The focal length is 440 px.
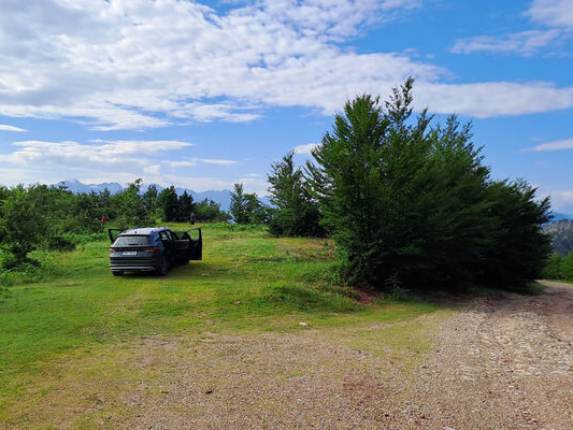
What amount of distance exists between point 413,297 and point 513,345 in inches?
271

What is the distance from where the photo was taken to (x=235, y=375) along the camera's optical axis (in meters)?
6.31

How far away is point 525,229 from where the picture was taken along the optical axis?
24.7m

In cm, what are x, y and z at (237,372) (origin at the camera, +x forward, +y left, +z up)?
(646, 73, -233)

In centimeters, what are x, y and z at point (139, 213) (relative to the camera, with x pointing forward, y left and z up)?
(4194, 1407, 15)

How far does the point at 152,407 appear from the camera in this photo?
5.09 meters

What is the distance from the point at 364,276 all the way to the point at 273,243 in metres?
10.2

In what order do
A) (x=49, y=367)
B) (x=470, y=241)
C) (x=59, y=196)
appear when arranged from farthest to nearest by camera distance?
(x=59, y=196)
(x=470, y=241)
(x=49, y=367)

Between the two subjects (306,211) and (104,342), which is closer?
(104,342)

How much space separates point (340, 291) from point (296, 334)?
5.22m

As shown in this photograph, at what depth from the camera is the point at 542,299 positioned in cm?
2020

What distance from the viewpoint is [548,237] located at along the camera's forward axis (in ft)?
87.1

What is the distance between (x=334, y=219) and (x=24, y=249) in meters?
11.3

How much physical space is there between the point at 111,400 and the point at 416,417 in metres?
3.62

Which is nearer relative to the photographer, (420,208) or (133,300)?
(133,300)

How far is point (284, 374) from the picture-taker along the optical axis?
6419 mm

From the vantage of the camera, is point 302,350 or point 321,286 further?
point 321,286

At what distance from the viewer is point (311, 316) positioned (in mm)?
11357

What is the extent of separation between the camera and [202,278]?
48.9 ft

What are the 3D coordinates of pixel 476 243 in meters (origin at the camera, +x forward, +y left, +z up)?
(19.04, -8.39, -1.26)

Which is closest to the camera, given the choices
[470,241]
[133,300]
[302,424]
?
[302,424]

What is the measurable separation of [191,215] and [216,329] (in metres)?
33.6

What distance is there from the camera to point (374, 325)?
10946mm
